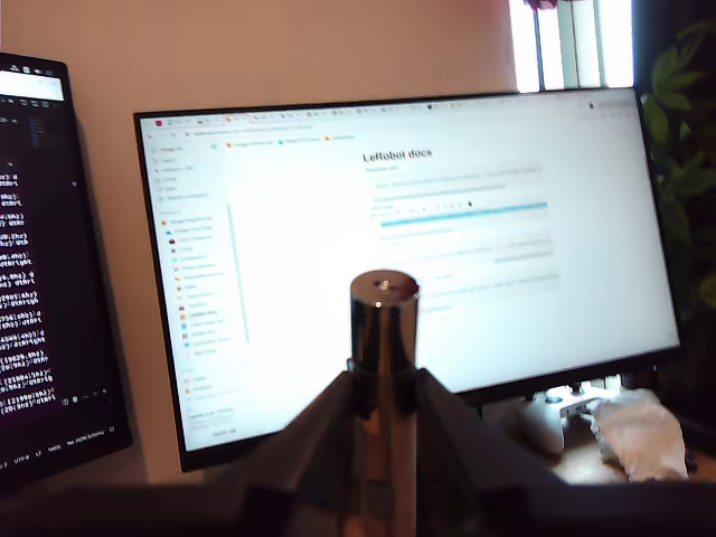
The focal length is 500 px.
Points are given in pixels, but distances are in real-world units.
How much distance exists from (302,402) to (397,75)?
43.4cm

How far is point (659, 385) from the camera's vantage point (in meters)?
0.69

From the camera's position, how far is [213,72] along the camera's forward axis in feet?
1.91

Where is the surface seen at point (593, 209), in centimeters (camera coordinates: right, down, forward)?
(25.0, -7.8, 57.0)

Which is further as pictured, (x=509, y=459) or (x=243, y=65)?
(x=243, y=65)

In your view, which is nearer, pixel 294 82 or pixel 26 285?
pixel 26 285

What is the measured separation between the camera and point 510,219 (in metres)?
0.54

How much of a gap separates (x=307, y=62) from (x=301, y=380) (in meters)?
0.39

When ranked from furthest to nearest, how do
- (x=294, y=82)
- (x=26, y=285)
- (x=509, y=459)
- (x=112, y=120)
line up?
(x=294, y=82), (x=112, y=120), (x=26, y=285), (x=509, y=459)

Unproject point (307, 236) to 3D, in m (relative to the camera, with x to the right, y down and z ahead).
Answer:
(-0.061, -0.041, 0.486)

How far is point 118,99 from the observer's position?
21.50 inches

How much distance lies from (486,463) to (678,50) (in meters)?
0.81

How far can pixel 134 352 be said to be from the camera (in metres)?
0.56

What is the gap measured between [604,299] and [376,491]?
50.7cm

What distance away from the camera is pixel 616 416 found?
1.961ft

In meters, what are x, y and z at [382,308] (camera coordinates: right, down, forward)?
(0.002, 0.006, 0.108)

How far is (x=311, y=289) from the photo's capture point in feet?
1.59

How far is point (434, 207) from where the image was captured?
0.52 meters

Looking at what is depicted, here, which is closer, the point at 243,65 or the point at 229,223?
the point at 229,223

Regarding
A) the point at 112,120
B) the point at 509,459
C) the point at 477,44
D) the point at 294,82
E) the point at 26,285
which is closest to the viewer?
the point at 509,459

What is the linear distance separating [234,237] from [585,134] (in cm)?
40.2

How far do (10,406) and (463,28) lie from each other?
0.68m

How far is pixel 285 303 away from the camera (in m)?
0.48
